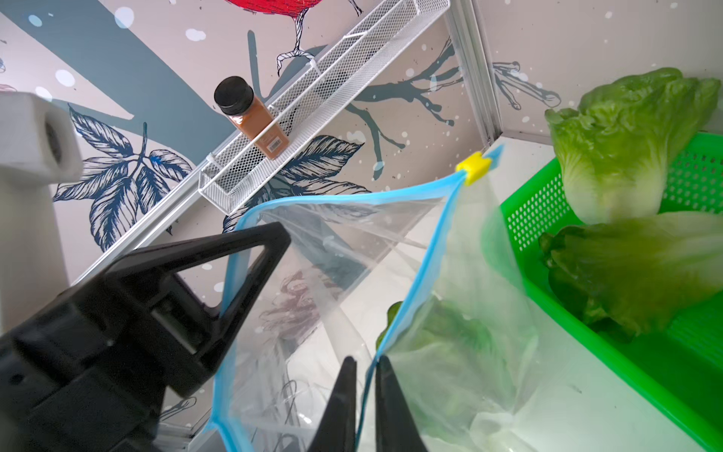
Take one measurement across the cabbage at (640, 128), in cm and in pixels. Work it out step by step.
Actual size: about 14.6 cm
Endpoints: (627, 76), (660, 203)
Size in pixels = sqrt((660 - 627)^2 + (203 - 76)^2) = 131 px
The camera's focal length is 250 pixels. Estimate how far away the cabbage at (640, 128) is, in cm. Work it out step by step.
Distance from the camera = focal length * actual size / size in pixels = 250 * 14.6 / 131 = 27.9 cm
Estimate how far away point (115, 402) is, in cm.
8.8
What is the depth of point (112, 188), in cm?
38.2
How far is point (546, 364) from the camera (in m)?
0.329
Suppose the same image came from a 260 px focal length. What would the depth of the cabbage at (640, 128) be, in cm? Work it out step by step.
Distance from the camera = focal length * actual size / size in pixels = 260 * 14.6 / 131 = 29.0 cm
